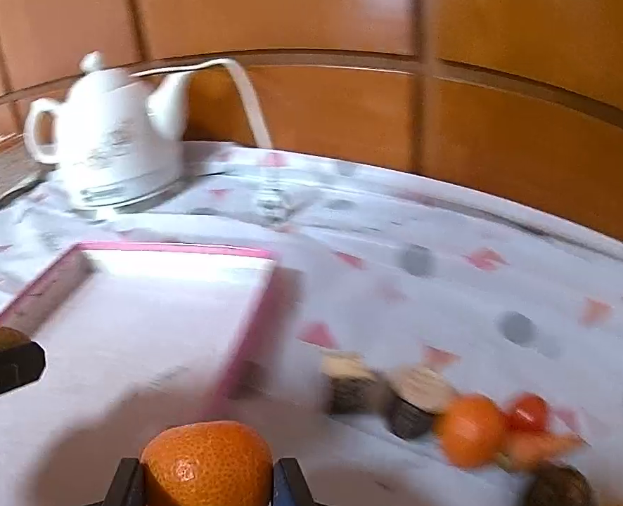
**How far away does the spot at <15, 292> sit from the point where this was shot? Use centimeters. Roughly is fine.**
33

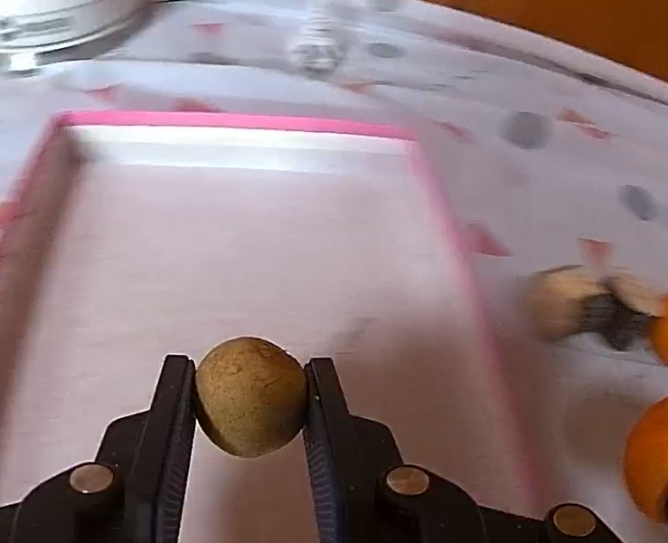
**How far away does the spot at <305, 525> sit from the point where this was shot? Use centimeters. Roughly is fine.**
17

